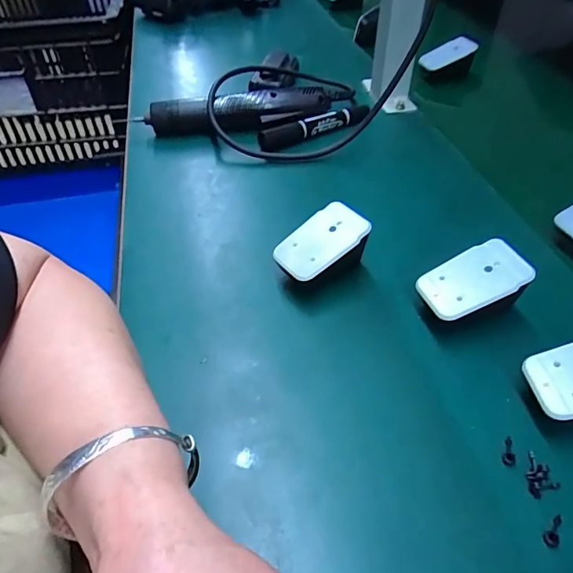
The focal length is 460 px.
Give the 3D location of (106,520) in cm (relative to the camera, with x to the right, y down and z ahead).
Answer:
(-6.3, 8.2, 16.1)

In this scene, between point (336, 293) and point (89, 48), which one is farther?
point (89, 48)

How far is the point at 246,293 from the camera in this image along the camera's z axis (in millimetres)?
346

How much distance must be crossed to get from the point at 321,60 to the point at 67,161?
52.9cm

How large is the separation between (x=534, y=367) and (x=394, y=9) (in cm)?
44.4

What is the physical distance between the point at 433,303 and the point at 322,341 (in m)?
0.079

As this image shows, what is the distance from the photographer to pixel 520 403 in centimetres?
28.1

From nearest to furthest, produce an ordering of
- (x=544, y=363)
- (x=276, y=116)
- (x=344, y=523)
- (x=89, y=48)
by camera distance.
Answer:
(x=344, y=523) → (x=544, y=363) → (x=276, y=116) → (x=89, y=48)

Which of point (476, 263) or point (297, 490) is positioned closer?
point (297, 490)

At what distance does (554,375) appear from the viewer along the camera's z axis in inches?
10.44

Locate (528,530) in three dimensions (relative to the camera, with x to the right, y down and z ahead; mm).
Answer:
(123, 124, 233)

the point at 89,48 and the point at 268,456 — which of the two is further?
the point at 89,48

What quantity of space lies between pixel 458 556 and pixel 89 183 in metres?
0.882

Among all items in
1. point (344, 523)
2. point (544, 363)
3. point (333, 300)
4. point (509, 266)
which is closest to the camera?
point (344, 523)

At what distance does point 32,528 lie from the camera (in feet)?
0.610

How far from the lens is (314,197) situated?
0.442 m

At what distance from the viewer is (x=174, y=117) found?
19.90 inches

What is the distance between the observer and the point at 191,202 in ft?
1.430

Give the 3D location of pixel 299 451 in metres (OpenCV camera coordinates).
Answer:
(0.008, 0.096, 0.267)

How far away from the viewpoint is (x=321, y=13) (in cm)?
77.7

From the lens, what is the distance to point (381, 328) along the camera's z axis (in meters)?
0.323

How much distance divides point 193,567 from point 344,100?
0.501 metres

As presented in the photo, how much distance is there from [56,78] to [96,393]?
0.806 m
